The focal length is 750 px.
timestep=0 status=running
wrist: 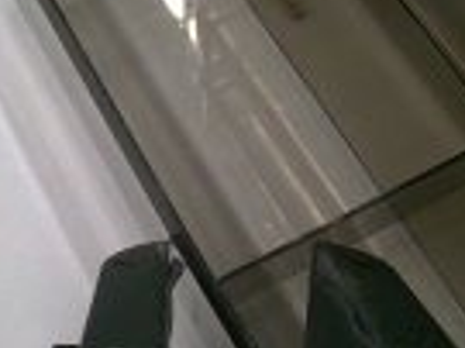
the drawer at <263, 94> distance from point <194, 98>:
13 mm
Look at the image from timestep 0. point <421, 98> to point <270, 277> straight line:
46 mm
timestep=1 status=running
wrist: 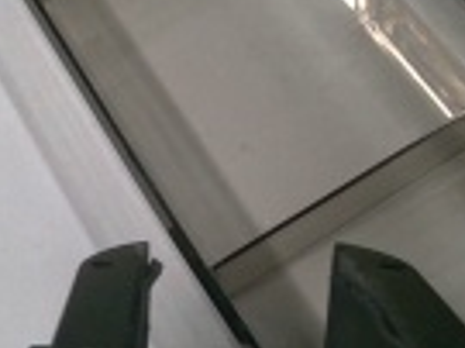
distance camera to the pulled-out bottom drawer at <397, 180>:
129 mm
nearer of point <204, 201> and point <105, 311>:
point <105, 311>
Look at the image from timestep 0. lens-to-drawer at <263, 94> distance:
146 mm
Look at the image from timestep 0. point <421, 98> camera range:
146 mm
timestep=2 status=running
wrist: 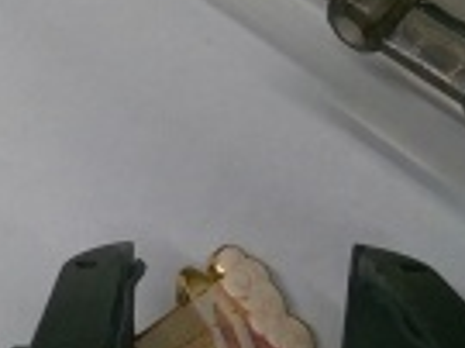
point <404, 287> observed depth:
82 mm
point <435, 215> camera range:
118 mm
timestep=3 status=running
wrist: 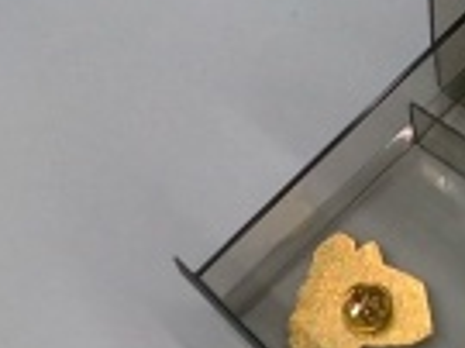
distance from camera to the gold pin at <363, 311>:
173 mm
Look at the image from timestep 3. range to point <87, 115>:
236 mm
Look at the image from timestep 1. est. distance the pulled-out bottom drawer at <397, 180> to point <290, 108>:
23 mm
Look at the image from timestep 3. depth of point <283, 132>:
211 mm
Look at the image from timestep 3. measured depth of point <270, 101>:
218 mm
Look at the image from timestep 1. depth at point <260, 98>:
137 mm
